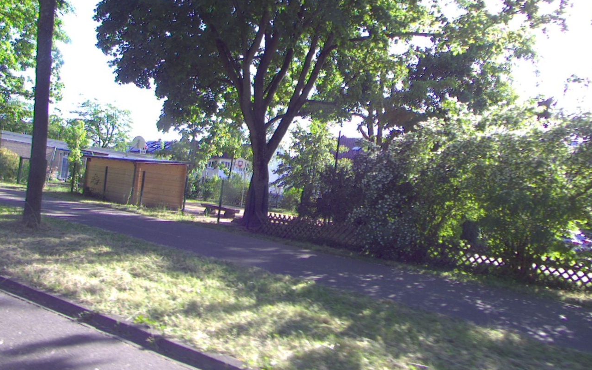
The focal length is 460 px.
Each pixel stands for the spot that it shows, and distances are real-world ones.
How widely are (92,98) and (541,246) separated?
79890mm

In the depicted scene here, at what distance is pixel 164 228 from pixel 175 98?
730cm

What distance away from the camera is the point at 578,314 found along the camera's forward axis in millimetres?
7803

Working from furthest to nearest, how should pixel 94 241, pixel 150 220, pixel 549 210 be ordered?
pixel 150 220 → pixel 549 210 → pixel 94 241

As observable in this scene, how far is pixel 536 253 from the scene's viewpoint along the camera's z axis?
11.1 metres

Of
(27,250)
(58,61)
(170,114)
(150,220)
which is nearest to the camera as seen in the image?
(27,250)

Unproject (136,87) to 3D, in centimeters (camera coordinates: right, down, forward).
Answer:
(-597, -349, 1689)

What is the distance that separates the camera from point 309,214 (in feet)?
50.6

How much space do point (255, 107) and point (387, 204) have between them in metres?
7.65

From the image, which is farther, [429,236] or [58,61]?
[58,61]

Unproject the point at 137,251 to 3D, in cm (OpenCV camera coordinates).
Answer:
(-290, 117, 818)

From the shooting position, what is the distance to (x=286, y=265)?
9.08m

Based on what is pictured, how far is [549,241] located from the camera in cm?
970

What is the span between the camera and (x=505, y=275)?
11108 millimetres

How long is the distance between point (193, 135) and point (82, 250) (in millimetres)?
45135

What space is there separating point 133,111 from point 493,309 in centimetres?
7964

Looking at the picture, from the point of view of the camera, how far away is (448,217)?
521 inches

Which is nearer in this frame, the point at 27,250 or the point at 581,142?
the point at 27,250

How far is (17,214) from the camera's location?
11.2 metres

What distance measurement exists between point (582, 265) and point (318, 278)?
5782 millimetres

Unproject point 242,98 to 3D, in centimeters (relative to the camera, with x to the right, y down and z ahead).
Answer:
(-196, -300, 1641)

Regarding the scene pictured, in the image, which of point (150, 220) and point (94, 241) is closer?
point (94, 241)

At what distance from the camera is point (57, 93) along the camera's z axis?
3196 cm
